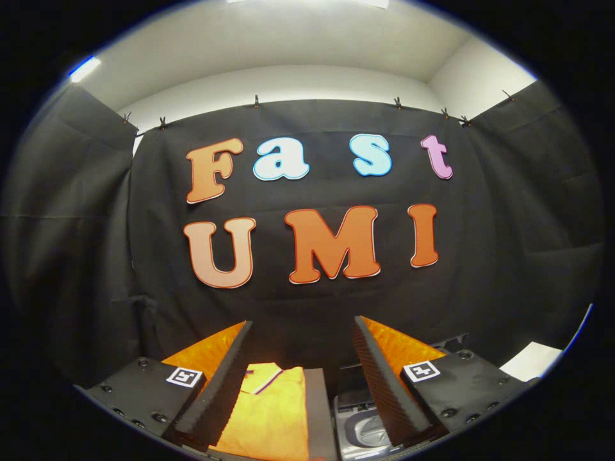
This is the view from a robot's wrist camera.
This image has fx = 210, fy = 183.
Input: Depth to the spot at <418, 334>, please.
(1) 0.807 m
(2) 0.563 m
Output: (1)
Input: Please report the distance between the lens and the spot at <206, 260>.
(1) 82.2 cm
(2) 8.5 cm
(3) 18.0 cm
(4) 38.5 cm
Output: (1)
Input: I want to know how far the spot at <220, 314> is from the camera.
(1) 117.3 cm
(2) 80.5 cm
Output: (2)
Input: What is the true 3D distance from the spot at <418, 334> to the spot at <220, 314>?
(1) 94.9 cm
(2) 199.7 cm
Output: (1)
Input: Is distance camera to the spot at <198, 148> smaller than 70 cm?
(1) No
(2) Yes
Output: (1)
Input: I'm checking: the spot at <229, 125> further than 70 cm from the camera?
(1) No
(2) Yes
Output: (2)
